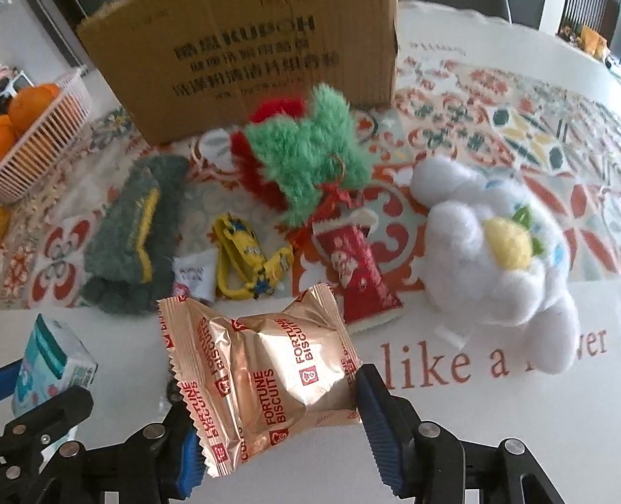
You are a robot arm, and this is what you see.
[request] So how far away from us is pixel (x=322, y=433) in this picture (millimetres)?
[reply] Around 138 millimetres.
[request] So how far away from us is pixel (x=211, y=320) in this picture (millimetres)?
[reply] Around 98 millimetres.
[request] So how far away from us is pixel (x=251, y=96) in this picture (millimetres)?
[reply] Around 230 millimetres.
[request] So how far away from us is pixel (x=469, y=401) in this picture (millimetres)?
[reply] Around 136 millimetres.
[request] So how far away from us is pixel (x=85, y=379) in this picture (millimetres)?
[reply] Around 141 millimetres.
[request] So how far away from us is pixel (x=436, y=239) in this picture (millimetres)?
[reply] Around 119 millimetres.
